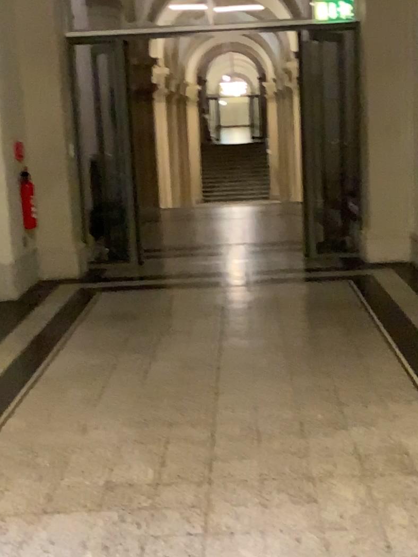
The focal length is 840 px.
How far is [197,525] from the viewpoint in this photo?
2.97m

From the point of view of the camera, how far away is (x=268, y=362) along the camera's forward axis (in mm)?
4751

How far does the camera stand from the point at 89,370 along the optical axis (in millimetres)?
4726

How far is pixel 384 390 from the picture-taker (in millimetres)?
4203

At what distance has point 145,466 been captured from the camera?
11.4 feet

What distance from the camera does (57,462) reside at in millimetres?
3555

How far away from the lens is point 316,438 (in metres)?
3.67
